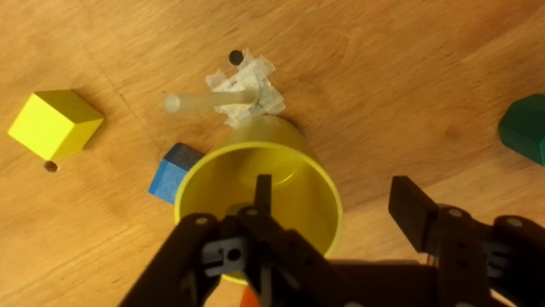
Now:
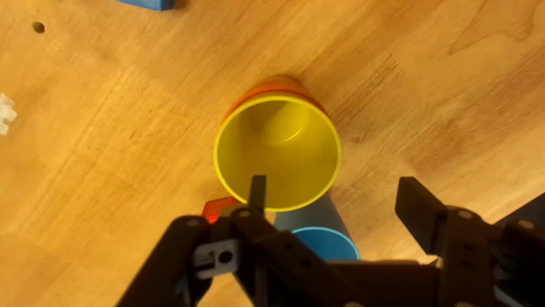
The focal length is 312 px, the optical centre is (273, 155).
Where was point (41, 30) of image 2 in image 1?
[53, 170]
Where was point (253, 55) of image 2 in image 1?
hidden
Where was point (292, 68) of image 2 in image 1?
hidden
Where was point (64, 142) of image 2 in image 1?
[36, 268]
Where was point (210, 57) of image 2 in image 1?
hidden
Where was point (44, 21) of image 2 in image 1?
[59, 163]
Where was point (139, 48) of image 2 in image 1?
[155, 213]
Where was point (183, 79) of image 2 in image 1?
hidden
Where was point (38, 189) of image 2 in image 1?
out of view
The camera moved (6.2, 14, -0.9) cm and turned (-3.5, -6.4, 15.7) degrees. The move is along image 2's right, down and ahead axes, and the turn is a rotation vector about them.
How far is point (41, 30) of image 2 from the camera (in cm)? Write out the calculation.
In image 1: (53, 170)
Lens distortion: small
Without the rotation = (53, 170) rotated by (3.5, 6.4, -15.7) degrees = (111, 201)
Disparity in y = 201 - 30 = 171 px
Pixels from centre = 201 - 155 = 46 px
Depth = (focal length * move down - pixels from centre * move ahead) / disparity = (312 * 14 - 46 * (-0.9)) / 171 = (4368 - (-41.4)) / 171 = 4409.4 / 171 = 25.8 cm
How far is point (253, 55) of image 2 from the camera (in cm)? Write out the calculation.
In image 1: hidden, so can't triangulate
Depth by eye ~ 26.4 cm
